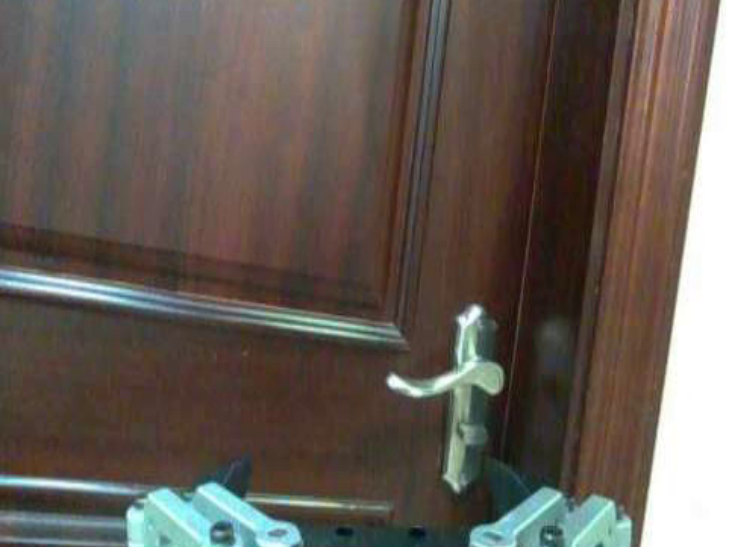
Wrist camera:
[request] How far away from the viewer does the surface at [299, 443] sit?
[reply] 51.5 cm.
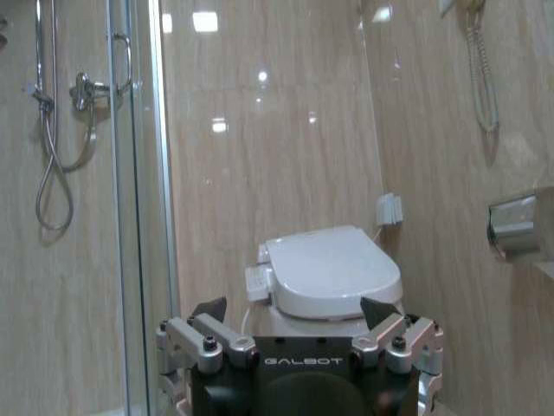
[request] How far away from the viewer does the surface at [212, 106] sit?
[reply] 142.5 cm.
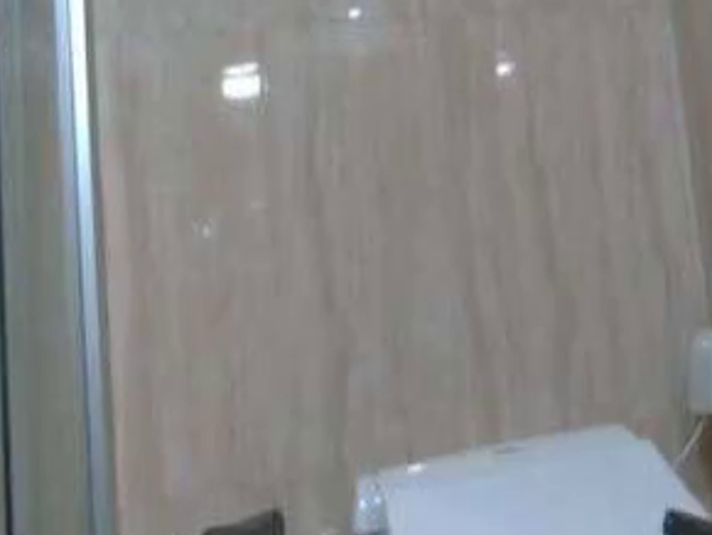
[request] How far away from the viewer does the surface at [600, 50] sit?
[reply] 152.4 cm.
